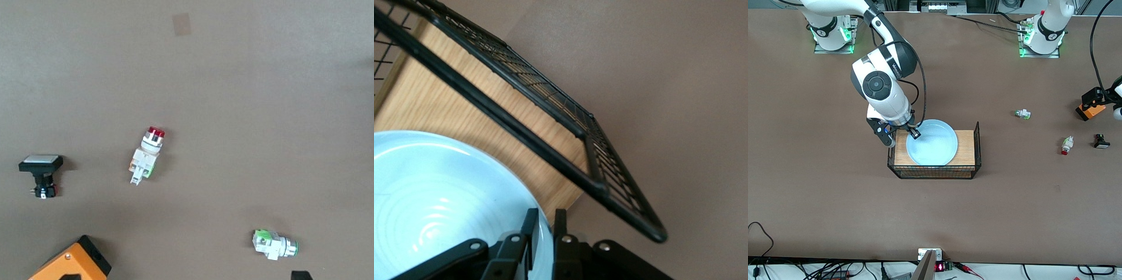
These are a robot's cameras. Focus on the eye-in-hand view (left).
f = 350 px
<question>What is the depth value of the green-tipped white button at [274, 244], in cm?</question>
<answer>51.0 centimetres.</answer>
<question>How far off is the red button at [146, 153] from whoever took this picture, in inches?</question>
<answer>19.4 inches.</answer>
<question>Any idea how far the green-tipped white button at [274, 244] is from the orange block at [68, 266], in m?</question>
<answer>0.291 metres.</answer>
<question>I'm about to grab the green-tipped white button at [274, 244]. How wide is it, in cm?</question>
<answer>3.7 centimetres.</answer>
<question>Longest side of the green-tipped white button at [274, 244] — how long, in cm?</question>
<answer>7.0 centimetres.</answer>
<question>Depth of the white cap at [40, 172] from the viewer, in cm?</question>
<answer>49.2 centimetres.</answer>
